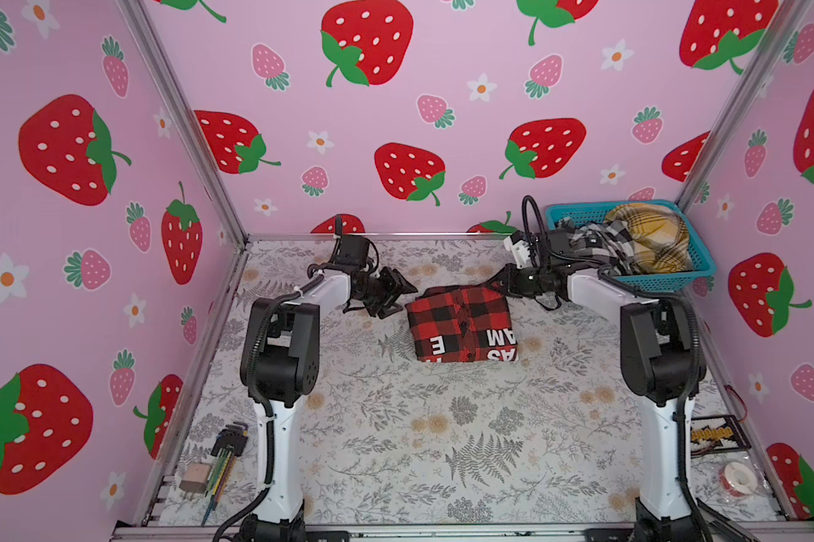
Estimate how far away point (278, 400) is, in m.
0.609
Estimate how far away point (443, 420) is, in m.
0.909
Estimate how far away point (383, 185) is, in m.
1.146
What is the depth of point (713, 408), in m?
0.925
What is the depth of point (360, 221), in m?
1.227
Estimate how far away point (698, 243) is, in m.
1.084
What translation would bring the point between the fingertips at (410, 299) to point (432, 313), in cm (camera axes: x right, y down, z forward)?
5.1, 2.9, -5.8
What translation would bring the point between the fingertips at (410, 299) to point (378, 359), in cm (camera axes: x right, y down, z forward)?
-6.8, 13.4, -4.6
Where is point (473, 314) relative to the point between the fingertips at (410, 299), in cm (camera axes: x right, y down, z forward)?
14.4, 3.1, -5.7
